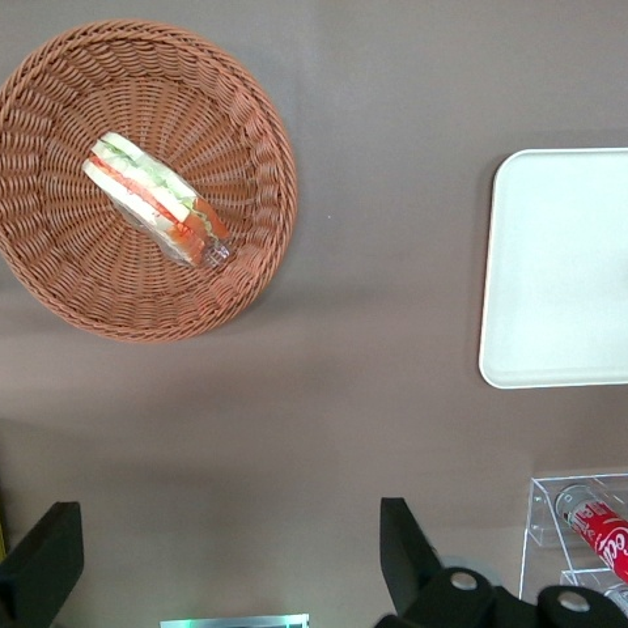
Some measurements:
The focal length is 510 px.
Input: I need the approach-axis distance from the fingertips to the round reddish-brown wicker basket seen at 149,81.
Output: 36.9cm
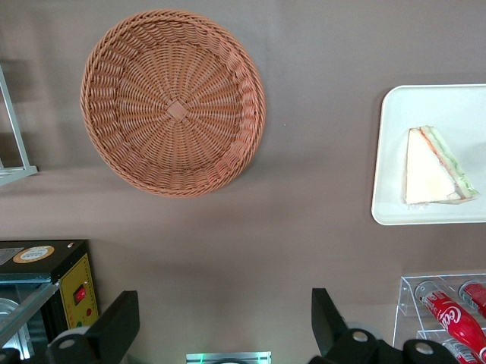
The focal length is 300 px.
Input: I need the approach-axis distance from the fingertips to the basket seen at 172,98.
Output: 37.4cm
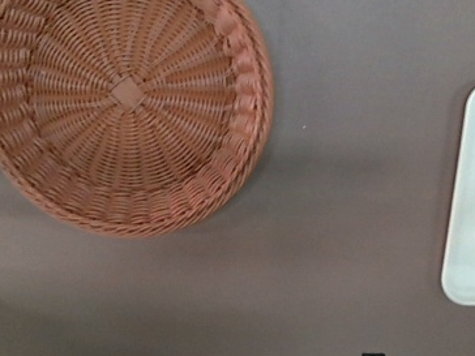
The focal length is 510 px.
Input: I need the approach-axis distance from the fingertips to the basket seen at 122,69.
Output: 38.6cm
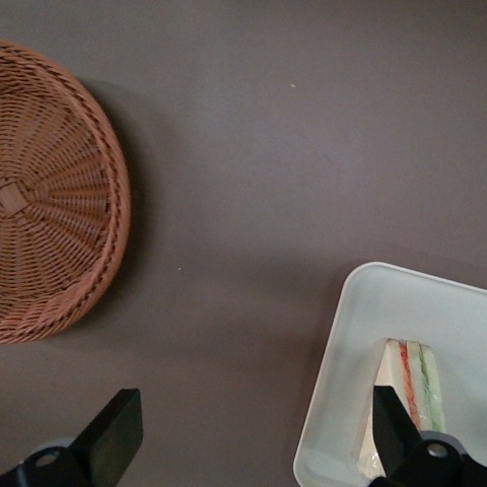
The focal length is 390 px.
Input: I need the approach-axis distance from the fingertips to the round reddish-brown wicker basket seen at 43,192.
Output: 26.7cm
